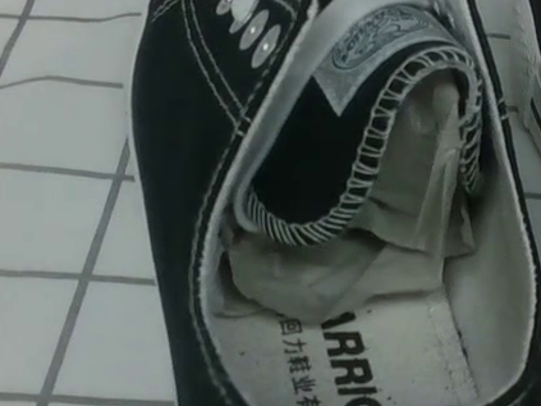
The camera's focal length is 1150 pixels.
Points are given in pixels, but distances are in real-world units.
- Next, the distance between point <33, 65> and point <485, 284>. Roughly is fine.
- ~187 mm.
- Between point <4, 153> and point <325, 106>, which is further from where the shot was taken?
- Point <4, 153>.
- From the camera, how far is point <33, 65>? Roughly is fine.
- ~373 mm.
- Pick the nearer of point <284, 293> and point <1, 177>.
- Point <284, 293>.
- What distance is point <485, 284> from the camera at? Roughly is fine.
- ~242 mm.
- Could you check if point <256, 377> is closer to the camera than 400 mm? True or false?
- True.
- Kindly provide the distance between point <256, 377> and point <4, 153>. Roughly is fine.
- ~133 mm.
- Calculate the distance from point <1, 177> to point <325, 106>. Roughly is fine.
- ~135 mm.
